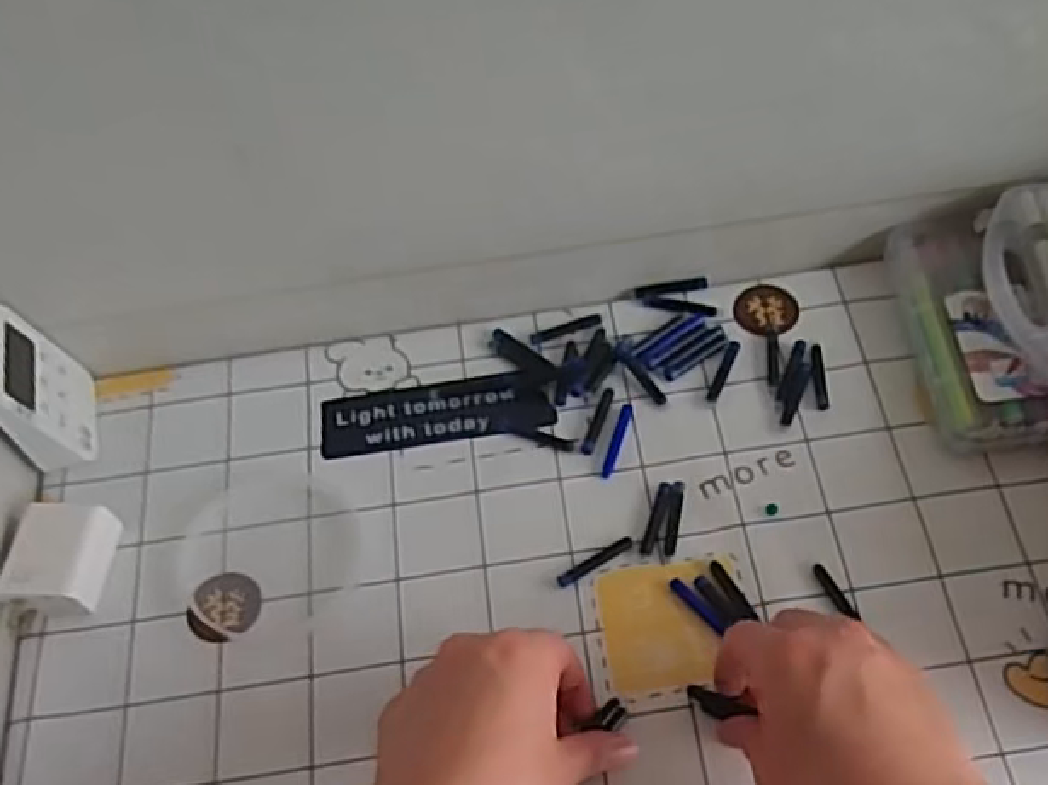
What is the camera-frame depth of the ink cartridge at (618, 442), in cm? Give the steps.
Edge pixels: (630, 403), (604, 480)
Real size parallel to the image plane ≈ 4.7 cm
Size in pixels = sqrt((630 - 604)^2 + (480 - 403)^2) = 81 px
Focal length ≈ 980 px
Depth = focal length * real size / size in pixels = 980 * 4.7 / 81 = 56.9 cm
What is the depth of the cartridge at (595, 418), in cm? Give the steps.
Edge pixels: (610, 388), (584, 455)
Real size parallel to the image plane ≈ 4.2 cm
Size in pixels = sqrt((610 - 584)^2 + (455 - 388)^2) = 72 px
Depth = focal length * real size / size in pixels = 980 * 4.2 / 72 = 57.2 cm
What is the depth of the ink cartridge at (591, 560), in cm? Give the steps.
Edge pixels: (557, 586), (631, 538)
Real size parallel to the image plane ≈ 4.9 cm
Size in pixels = sqrt((631 - 557)^2 + (586 - 538)^2) = 88 px
Depth = focal length * real size / size in pixels = 980 * 4.9 / 88 = 54.6 cm
